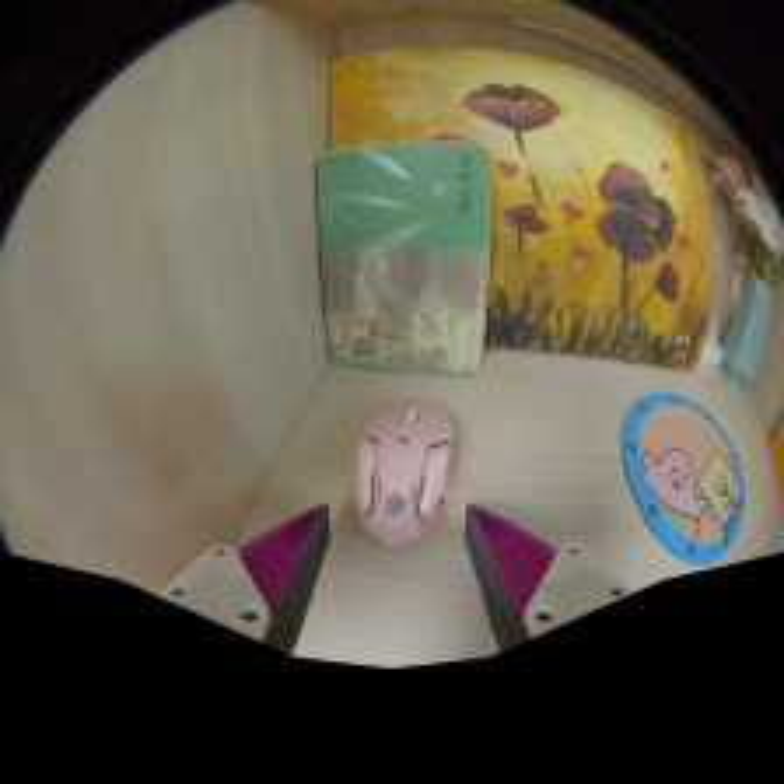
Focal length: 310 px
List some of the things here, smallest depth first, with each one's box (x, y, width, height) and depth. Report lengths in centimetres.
pink computer mouse: [354, 402, 101, 144]; 18.3 cm
green book: [318, 144, 172, 230]; 25.6 cm

